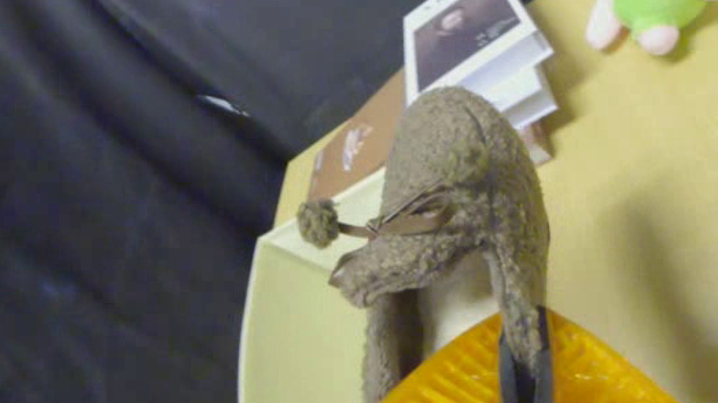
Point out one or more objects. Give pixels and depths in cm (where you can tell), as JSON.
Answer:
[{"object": "table", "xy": [714, 280], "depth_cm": 25.1}, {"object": "pale storage box", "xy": [294, 320], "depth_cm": 43.6}, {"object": "brown shoe", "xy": [459, 210]}]

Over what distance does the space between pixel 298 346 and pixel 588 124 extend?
39.2cm

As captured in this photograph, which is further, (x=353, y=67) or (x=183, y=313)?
(x=353, y=67)

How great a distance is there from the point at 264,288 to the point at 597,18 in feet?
1.60

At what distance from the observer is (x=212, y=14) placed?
0.91m

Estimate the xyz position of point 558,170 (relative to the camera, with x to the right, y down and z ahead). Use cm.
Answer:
(19.7, -3.4, 41.6)

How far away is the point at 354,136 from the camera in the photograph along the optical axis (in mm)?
666

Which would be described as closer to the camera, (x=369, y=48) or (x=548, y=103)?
(x=548, y=103)

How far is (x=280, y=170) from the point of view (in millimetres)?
1068

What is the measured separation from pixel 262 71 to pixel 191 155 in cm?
28.0

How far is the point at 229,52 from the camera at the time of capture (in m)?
0.99

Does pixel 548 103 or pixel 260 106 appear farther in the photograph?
pixel 260 106

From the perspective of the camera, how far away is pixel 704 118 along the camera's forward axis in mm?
304

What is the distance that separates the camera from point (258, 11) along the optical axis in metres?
0.89

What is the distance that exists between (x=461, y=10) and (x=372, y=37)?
1.375 ft

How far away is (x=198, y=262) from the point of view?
0.83 m

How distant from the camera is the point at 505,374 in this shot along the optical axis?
10.7 cm

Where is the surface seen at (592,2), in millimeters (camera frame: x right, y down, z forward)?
(299, -313, 492)
